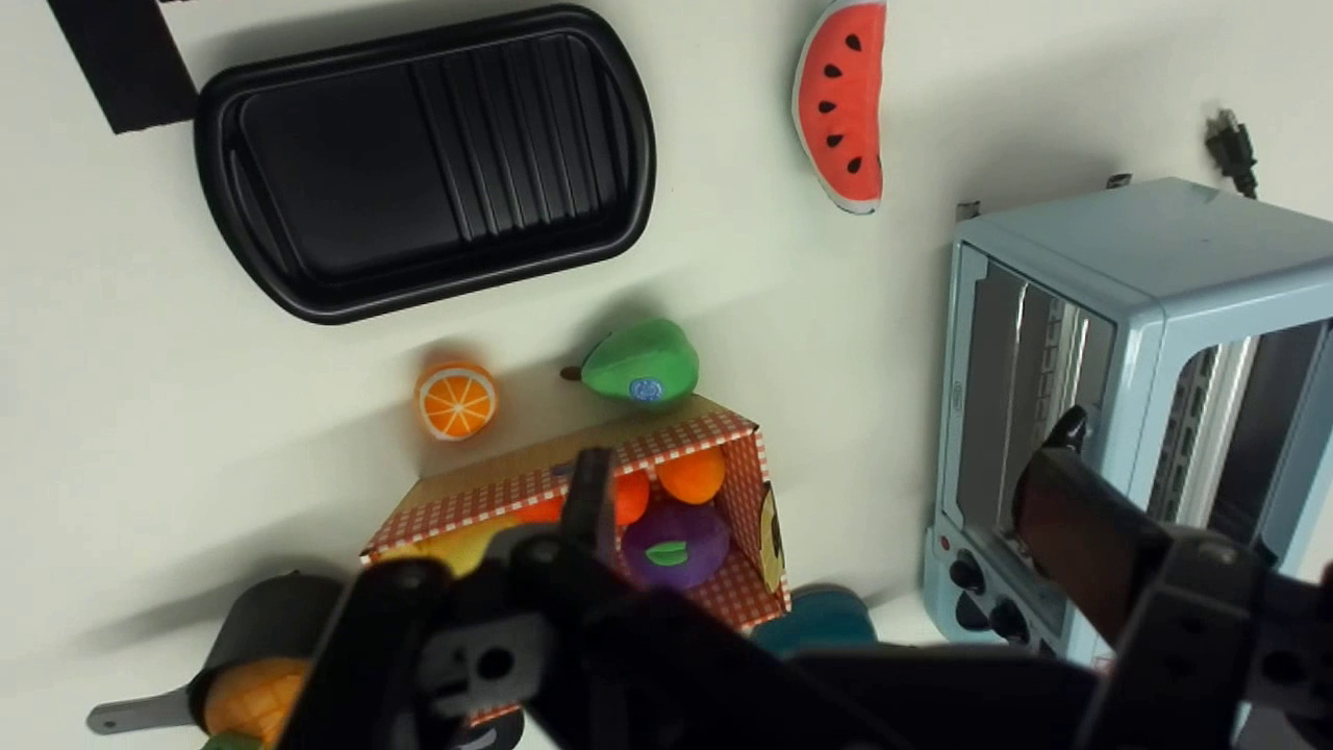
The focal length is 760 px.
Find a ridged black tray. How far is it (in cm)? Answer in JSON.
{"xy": [344, 188], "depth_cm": 46.5}
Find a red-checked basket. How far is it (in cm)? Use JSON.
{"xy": [521, 473], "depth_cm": 52.9}
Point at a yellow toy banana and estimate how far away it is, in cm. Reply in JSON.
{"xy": [463, 547], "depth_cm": 49.0}
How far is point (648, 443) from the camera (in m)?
0.521
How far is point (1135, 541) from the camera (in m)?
0.125
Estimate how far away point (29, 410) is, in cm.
47.8
